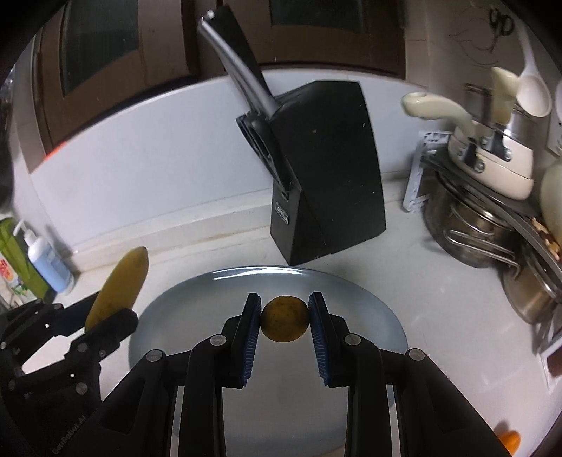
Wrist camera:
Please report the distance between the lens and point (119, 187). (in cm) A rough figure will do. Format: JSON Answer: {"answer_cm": 26}
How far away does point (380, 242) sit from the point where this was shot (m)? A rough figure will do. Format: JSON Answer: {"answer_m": 0.32}
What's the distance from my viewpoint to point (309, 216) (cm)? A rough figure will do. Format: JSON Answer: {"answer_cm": 25}
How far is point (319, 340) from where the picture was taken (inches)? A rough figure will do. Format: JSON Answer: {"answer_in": 3}
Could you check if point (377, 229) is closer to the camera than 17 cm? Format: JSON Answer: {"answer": false}
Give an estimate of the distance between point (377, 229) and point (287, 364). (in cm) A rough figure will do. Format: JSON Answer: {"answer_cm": 23}
